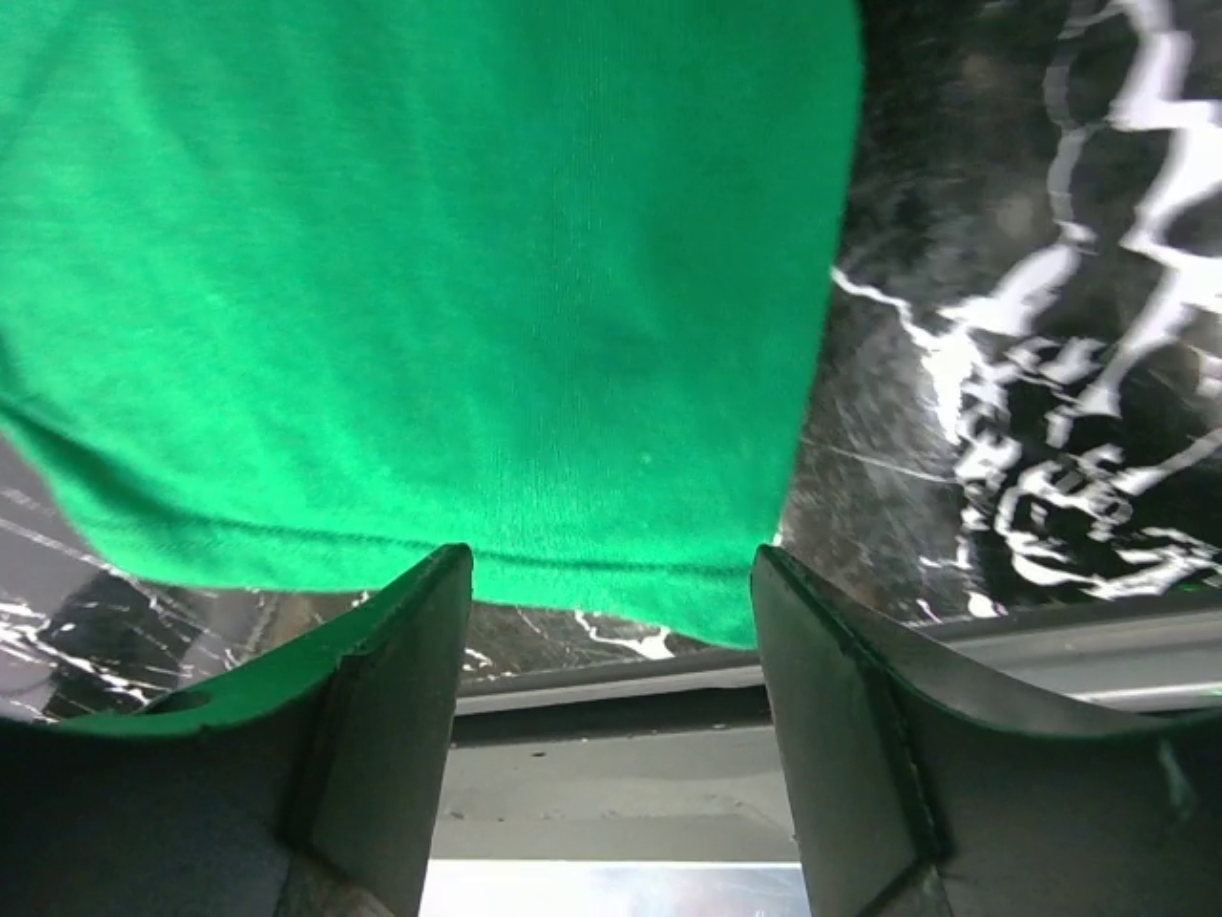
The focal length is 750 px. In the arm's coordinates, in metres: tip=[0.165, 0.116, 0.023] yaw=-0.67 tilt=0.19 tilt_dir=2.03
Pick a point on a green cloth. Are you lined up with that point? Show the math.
Green cloth: pixel (375, 281)
Going straight down, the gripper lands at: (623, 504)
Gap right in the picture ~ -0.042 m
Gap up in the picture ~ 0.052 m
Picture right, in the arm's axes = (cos(yaw), sin(yaw)) = (cos(-0.67), sin(-0.67)) = (0.784, -0.621)
Picture up, in the arm's axes = (-sin(yaw), cos(yaw)) = (0.621, 0.784)
Move = gap right * picture right + gap up * picture up = -0.042 * (0.784, -0.621) + 0.052 * (0.621, 0.784) = (-0.001, 0.067) m
Target = tip + move = (0.165, 0.116) + (-0.001, 0.067) = (0.164, 0.183) m
Distance to move = sqrt((-0.001)**2 + 0.067**2) = 0.067 m
Lined up (within 0.02 m)? 0.067 >= 0.02, so no
